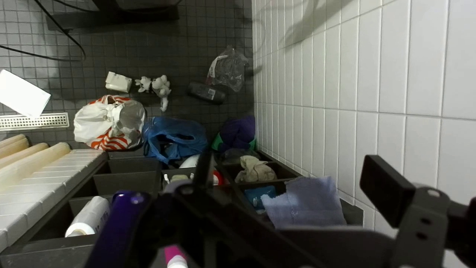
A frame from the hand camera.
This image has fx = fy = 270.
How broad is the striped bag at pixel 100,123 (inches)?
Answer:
roughly 12.4 inches
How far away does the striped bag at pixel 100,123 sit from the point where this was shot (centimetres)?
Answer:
roughly 124.3 centimetres
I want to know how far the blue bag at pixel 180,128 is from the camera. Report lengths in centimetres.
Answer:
roughly 128.8 centimetres
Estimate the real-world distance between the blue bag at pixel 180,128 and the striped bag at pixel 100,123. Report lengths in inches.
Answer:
roughly 14.0 inches
